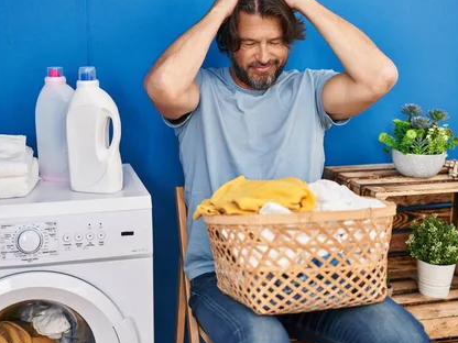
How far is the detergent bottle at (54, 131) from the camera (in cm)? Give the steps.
Endpoints: (56, 66), (49, 180)
Physical span: about 32.7 cm
Apparent span = sqrt((56 - 49)^2 + (180 - 66)^2) = 114 px
Focal length: about 640 px
Distance from the camera = focal length * physical span / apparent span = 640 * 32.7 / 114 = 183.6 cm
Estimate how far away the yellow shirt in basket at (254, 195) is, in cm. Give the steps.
Endpoints: (194, 210), (315, 201)
Physical span: about 26.6 cm
Apparent span = sqrt((315 - 194)^2 + (210 - 201)^2) = 121 px
Distance from the camera = focal length * physical span / apparent span = 640 * 26.6 / 121 = 140.7 cm
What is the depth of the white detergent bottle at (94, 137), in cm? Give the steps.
Endpoints: (90, 66), (96, 193)
Physical span: about 33.8 cm
Apparent span = sqrt((96 - 90)^2 + (193 - 66)^2) = 127 px
Distance from the camera = focal length * physical span / apparent span = 640 * 33.8 / 127 = 170.3 cm
